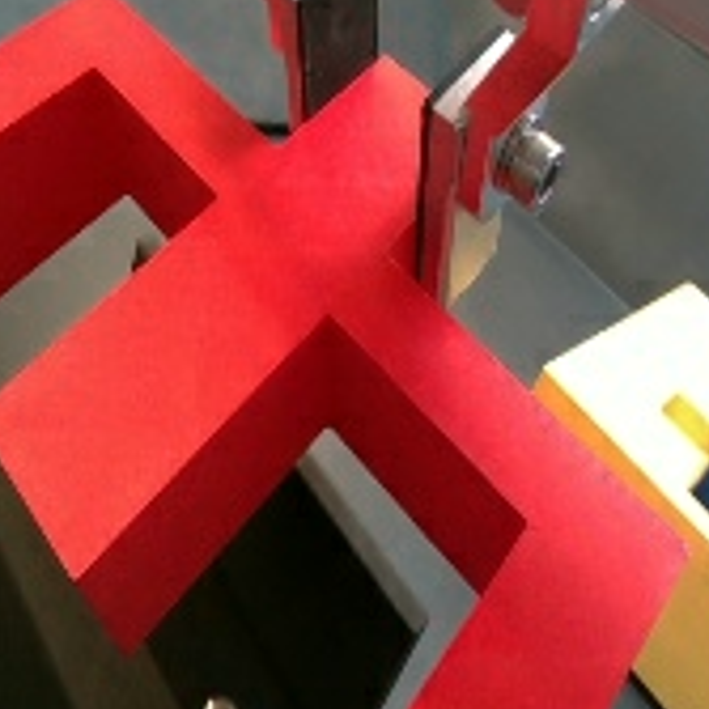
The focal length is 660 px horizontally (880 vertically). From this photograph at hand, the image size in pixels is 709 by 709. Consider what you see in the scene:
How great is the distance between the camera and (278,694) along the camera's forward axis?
0.176 m

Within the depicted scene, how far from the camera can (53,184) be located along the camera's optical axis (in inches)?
5.92

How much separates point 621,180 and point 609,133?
30 mm

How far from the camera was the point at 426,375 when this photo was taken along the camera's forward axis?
0.366 ft

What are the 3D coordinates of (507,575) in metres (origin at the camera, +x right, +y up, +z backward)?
(0.022, -0.024, -0.097)

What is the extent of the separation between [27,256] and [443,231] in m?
0.098

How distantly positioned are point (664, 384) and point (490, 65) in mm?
220

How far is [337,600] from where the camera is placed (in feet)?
0.533

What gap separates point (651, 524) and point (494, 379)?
0.029 metres

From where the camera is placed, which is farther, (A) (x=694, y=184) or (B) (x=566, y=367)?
(A) (x=694, y=184)

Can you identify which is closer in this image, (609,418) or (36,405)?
(36,405)

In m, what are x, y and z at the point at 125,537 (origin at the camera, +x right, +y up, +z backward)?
(-0.034, -0.020, -0.099)

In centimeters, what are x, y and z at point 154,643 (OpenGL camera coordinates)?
(-5.1, -5.5, -16.9)

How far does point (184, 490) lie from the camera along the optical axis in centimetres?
10.6

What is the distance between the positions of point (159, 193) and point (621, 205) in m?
0.453

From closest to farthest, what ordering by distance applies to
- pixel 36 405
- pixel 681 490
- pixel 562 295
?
pixel 36 405 < pixel 681 490 < pixel 562 295

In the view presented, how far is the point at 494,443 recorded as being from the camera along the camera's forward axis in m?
0.106

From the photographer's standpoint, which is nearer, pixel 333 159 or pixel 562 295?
pixel 333 159

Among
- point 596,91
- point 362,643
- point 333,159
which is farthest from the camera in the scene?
point 596,91

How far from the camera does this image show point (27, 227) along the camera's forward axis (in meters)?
0.151

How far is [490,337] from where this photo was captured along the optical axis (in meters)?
0.383

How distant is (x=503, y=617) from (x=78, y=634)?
4.49 inches

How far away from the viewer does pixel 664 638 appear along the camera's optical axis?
237 mm
